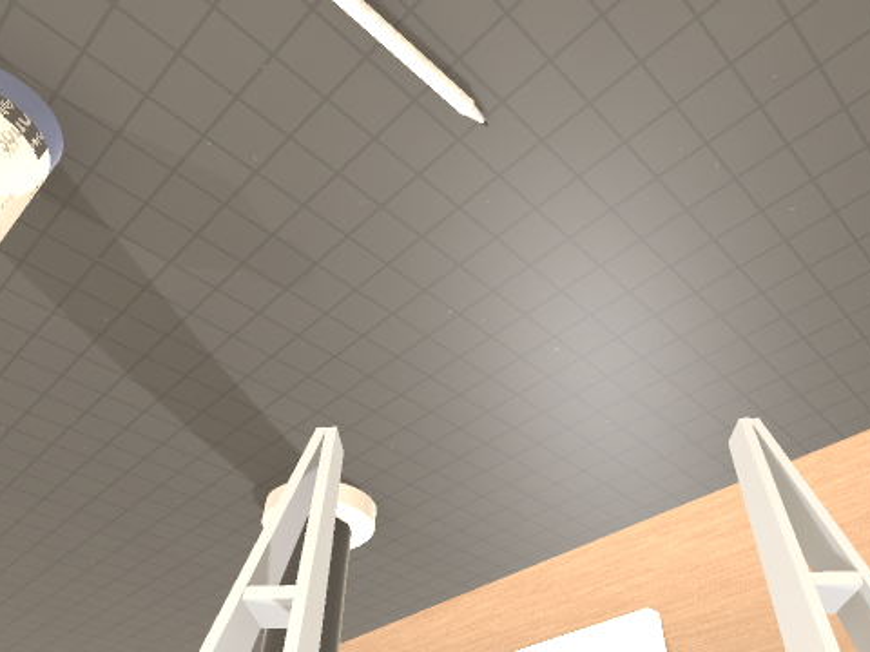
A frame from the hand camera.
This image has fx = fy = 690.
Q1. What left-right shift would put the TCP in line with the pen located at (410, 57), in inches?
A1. Left by 1.4 in

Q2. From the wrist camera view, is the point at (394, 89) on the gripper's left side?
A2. Yes

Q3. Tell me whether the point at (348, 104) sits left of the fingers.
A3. Yes

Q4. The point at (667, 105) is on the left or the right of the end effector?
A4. Right

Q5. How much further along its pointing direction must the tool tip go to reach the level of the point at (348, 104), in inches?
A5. 8.4 in

